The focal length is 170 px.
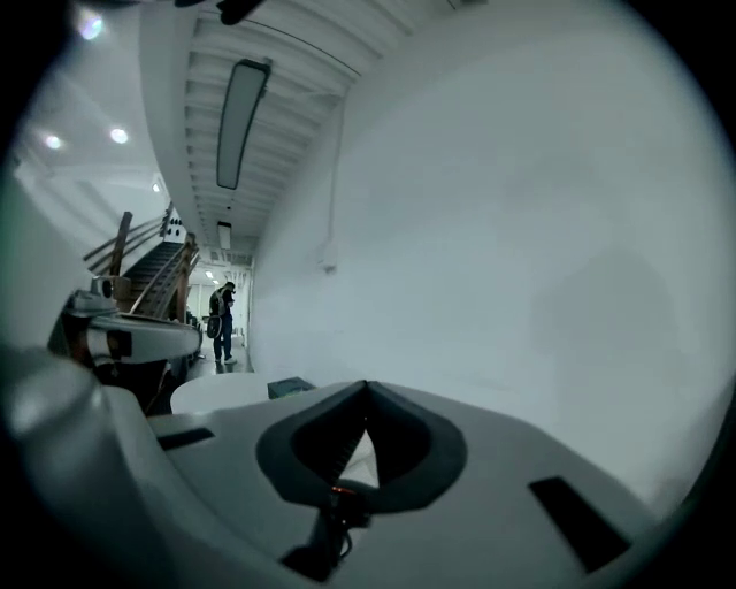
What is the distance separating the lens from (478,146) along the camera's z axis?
249 millimetres

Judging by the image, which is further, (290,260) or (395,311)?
(290,260)

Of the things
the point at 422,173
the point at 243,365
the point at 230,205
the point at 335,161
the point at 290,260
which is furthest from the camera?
the point at 243,365

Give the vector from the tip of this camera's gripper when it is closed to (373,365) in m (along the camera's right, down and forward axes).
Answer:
(0.016, 0.132, 0.327)

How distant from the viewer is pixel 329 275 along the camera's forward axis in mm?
639

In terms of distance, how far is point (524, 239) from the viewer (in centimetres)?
20.7

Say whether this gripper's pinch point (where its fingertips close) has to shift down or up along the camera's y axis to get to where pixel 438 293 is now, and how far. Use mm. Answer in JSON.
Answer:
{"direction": "up", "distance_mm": 54}

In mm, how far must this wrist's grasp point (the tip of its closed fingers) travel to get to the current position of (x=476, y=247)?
282

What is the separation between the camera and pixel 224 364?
2708 millimetres

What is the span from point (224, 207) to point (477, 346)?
312.3 cm

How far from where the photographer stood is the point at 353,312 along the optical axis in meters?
0.511

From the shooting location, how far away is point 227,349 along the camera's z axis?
2701mm

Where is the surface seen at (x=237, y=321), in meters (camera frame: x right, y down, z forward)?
(-3.843, 0.791, 4.311)

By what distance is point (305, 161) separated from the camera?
1.136m

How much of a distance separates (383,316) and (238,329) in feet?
18.390

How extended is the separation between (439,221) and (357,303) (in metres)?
0.308

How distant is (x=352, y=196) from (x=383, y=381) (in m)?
0.594

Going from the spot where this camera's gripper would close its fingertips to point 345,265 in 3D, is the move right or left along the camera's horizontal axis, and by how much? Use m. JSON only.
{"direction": "left", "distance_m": 0.073}

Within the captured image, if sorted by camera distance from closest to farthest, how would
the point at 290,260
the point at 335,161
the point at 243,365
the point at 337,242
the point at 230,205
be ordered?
1. the point at 337,242
2. the point at 335,161
3. the point at 290,260
4. the point at 230,205
5. the point at 243,365

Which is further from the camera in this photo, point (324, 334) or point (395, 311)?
point (324, 334)

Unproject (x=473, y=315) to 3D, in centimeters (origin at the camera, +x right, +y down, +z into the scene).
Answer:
(17.4, 3.6, 26.6)

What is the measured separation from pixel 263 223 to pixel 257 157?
145.7 cm

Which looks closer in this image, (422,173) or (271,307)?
(422,173)

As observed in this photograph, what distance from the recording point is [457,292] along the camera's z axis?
291mm

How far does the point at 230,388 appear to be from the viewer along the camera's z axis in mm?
666

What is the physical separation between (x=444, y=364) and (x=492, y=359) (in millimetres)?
88

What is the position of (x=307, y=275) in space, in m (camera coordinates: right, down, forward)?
(-0.299, -0.091, 0.807)
